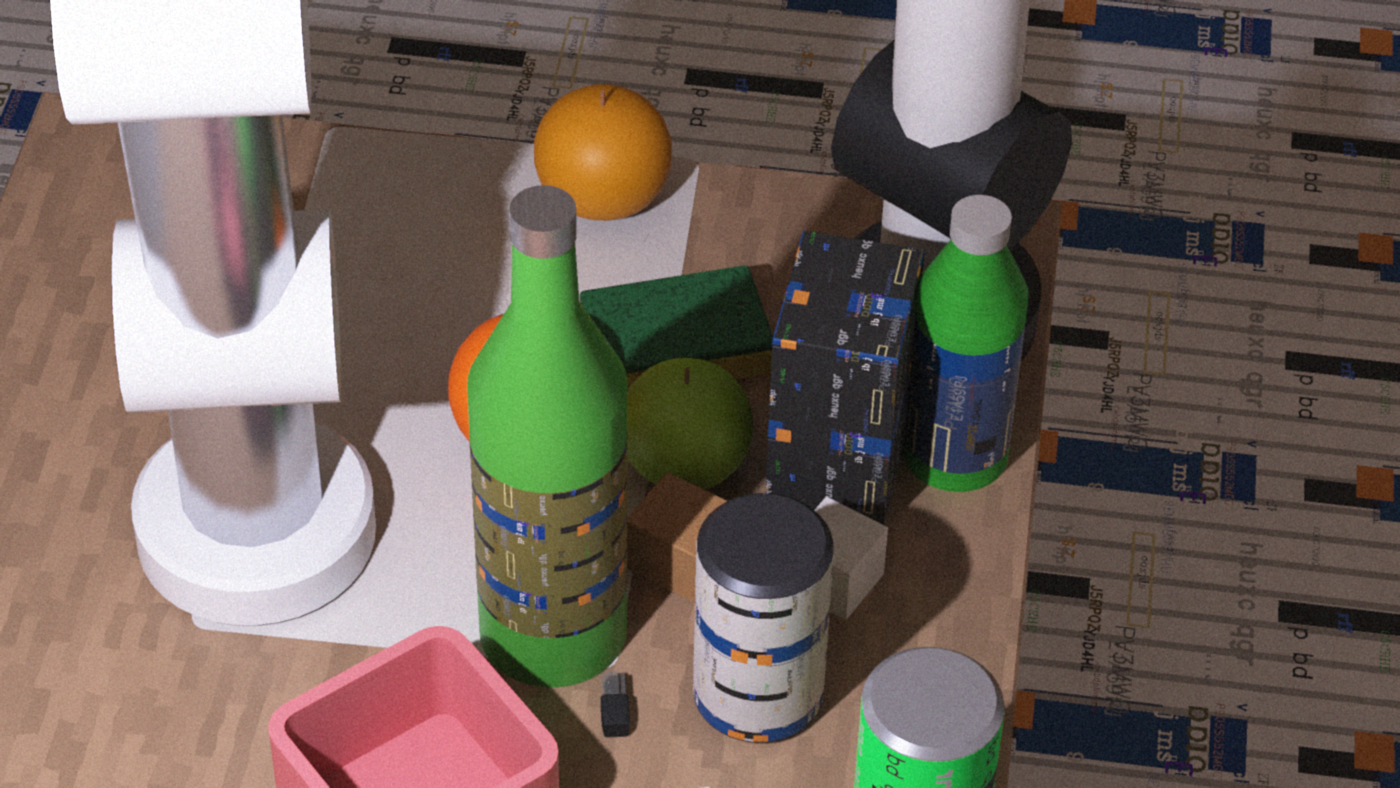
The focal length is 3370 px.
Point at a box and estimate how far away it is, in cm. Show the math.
Location: (842, 372)
Opposite edges: (826, 496), (855, 239)
Apparent span = sqrt((855 - 826)**2 + (496 - 239)**2) = 259 px
Real span ~ 13.7 cm
Distance = focal length * real span / apparent span = 3370 * 13.7 / 259 = 178.3 cm
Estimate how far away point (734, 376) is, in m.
1.851
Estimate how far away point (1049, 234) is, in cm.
193.7
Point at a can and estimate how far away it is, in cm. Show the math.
Location: (761, 616)
Opposite edges: (695, 616), (828, 619)
Apparent span = sqrt((828 - 695)**2 + (619 - 616)**2) = 133 px
Real span ~ 6.4 cm
Distance = focal length * real span / apparent span = 3370 * 6.4 / 133 = 162.2 cm
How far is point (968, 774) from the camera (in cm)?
155.0
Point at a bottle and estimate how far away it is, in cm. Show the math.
Location: (966, 352)
Opposite edges: (913, 337), (1021, 348)
Apparent span = sqrt((1021 - 913)**2 + (348 - 337)**2) = 109 px
Real span ~ 5.6 cm
Distance = focal length * real span / apparent span = 3370 * 5.6 / 109 = 173.1 cm
